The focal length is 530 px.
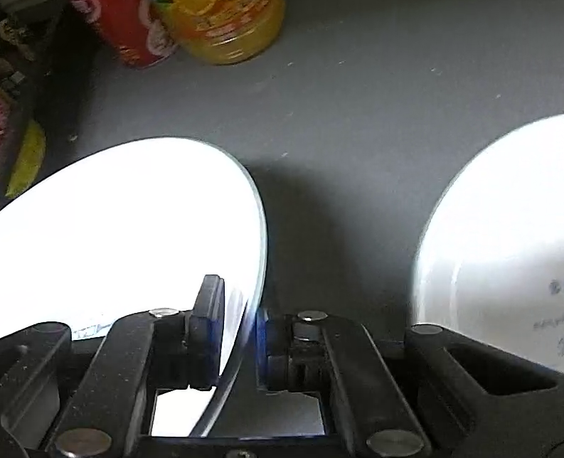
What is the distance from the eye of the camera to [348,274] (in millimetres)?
259

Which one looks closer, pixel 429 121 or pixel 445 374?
pixel 445 374

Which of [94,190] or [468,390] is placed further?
[94,190]

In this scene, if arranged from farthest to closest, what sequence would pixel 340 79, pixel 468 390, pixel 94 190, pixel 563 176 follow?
pixel 340 79 → pixel 563 176 → pixel 94 190 → pixel 468 390

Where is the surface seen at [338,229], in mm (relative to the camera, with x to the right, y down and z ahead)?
(29, 0, 269)

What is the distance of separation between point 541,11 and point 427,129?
115 mm

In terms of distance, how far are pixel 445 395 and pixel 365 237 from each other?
19.2 centimetres

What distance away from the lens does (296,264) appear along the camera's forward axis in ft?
0.882

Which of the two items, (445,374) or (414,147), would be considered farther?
(414,147)

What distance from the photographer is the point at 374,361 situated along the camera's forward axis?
0.272ft

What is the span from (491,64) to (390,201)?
0.343 ft

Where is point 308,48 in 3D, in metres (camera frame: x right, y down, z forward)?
(0.018, -0.115, 0.323)

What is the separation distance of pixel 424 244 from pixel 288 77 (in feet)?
0.500

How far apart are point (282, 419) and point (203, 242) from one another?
112 mm

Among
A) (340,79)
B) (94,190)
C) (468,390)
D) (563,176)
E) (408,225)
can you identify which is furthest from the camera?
(340,79)

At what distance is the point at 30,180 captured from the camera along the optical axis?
311mm

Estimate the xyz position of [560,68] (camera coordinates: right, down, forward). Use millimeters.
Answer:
(162, -87, 262)

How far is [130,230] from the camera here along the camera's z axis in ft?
0.633

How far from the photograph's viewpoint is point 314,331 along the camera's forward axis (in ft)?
0.332

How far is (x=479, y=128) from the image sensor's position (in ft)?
0.872

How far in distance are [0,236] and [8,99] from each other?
0.452 ft

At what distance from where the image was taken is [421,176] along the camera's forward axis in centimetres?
26.6

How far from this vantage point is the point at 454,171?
0.858 feet
